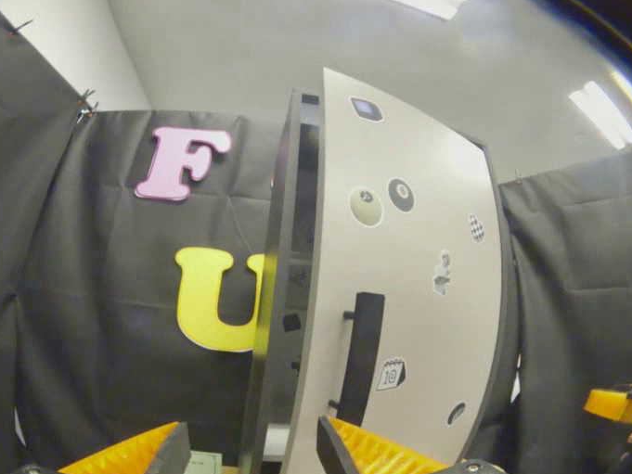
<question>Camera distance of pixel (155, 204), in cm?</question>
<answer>81.0</answer>
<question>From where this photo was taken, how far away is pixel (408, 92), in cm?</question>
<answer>200.6</answer>
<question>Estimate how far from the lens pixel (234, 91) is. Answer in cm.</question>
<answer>225.0</answer>
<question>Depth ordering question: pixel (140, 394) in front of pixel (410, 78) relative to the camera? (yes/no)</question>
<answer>Yes</answer>
